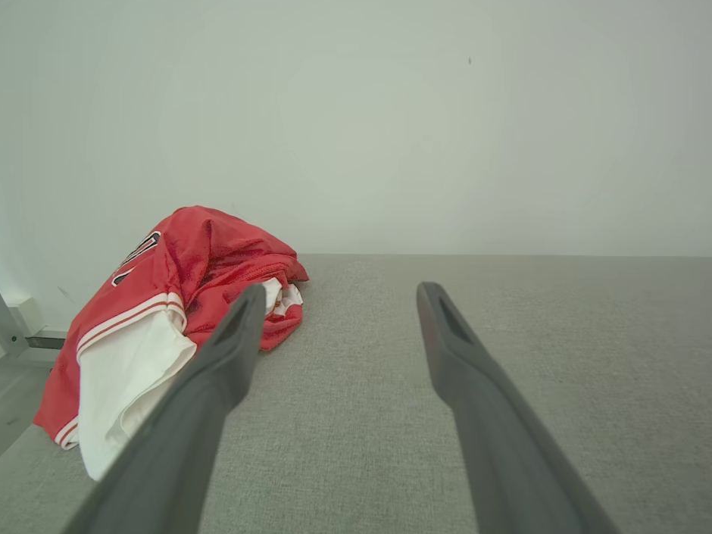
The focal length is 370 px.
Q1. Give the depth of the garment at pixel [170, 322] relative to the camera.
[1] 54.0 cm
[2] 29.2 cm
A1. [2]

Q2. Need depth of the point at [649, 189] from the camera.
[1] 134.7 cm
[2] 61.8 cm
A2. [2]

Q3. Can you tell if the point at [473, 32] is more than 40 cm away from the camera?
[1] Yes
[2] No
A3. [1]

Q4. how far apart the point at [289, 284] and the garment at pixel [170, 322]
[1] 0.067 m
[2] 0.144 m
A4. [2]

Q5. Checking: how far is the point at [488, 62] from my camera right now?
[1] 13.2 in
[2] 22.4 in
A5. [2]

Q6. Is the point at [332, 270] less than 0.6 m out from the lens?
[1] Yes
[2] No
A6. [1]

